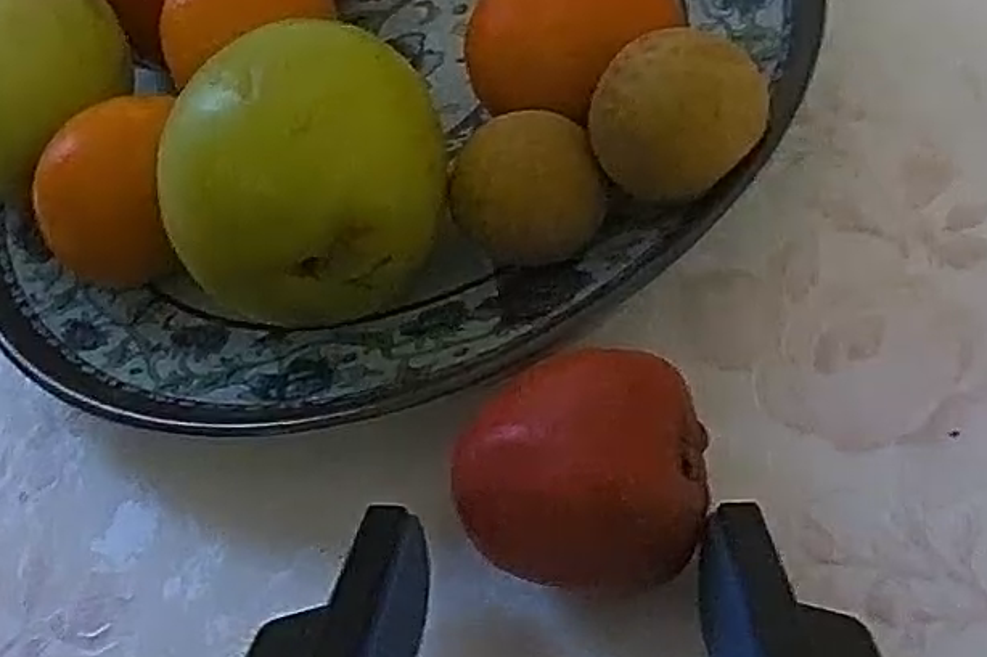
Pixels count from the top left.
Estimate the red fruit at (x=579, y=479)'s real width, not how big it looks in the image. Give it in centimeters. A rough figure will do. Spell it out.
=> three centimetres
